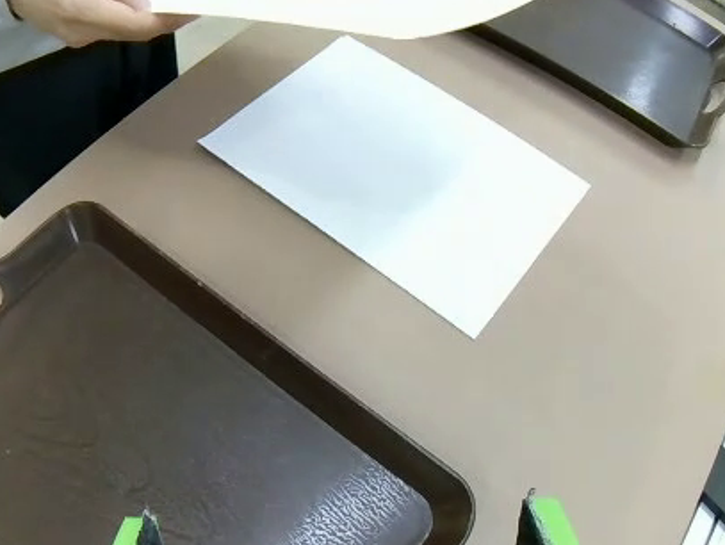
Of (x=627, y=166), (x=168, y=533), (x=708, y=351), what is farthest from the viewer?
(x=627, y=166)

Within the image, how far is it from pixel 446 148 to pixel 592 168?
148mm

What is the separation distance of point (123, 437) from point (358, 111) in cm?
36.3

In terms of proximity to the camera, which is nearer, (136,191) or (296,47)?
(136,191)

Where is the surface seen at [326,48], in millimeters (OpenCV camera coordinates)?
(-35, -233, 643)

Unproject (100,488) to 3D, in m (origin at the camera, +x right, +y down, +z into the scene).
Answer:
(-0.175, 0.144, 0.389)

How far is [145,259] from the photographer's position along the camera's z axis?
1.542 ft

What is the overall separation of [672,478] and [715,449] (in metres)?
0.053

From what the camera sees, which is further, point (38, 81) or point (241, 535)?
point (38, 81)

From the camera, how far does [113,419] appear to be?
41.6 cm

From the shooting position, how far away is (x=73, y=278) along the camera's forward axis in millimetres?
470

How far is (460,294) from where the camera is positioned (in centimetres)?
50.5

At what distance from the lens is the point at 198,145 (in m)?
0.557

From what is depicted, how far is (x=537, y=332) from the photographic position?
49.5 centimetres

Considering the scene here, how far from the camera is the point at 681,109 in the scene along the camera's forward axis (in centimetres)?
66.2

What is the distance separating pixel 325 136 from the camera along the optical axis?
1.894 feet

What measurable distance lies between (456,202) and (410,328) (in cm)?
13.3

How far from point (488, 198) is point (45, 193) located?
0.391m

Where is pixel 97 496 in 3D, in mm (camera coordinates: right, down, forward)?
(-177, 148, 386)

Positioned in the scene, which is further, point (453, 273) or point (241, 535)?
point (453, 273)

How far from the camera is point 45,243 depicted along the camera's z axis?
0.466m

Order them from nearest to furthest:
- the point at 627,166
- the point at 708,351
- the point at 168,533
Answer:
the point at 168,533, the point at 708,351, the point at 627,166

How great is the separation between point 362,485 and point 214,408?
0.377ft
